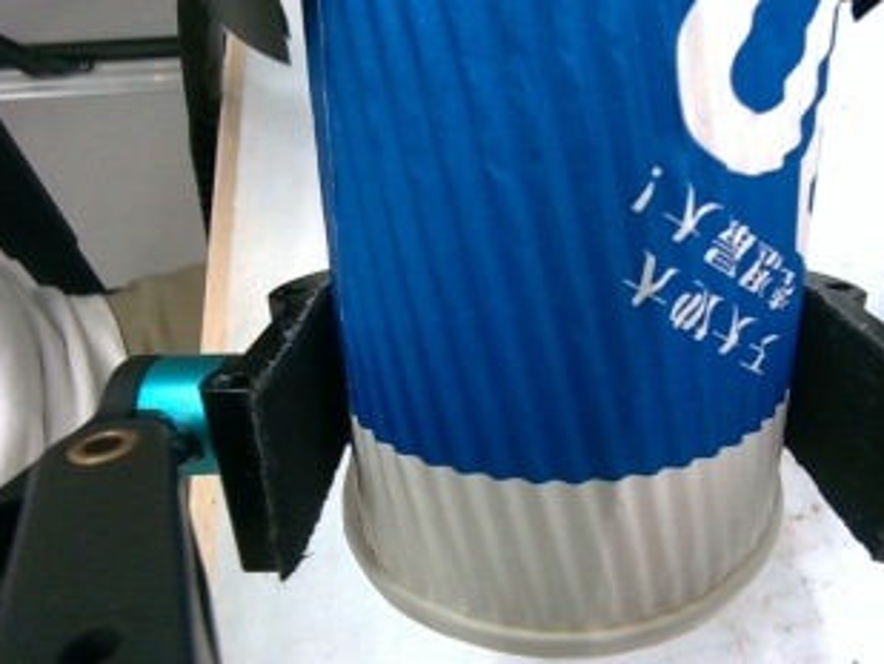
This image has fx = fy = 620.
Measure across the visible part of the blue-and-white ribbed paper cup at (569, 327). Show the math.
True size ≈ 6.1 cm
Opposite edges: (341, 327), (796, 327)
Size in the image = 796 - 341 = 455 px
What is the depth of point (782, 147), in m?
0.07
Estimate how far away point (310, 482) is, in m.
0.09
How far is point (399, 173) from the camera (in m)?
0.07
